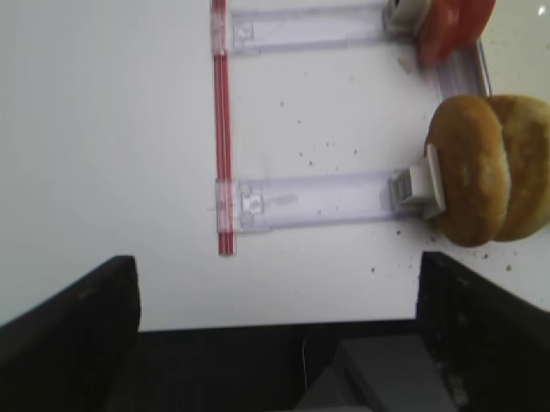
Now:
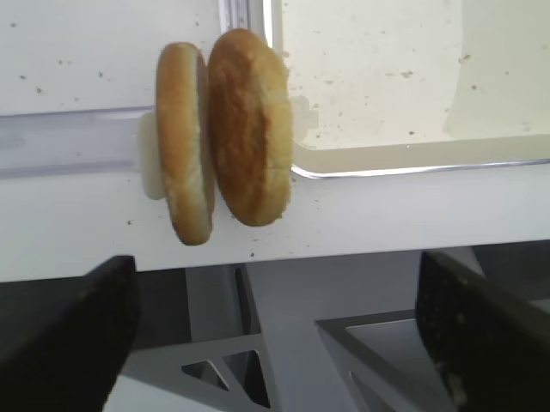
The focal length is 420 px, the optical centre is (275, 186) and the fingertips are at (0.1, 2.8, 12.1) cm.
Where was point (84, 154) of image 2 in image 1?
[341, 208]
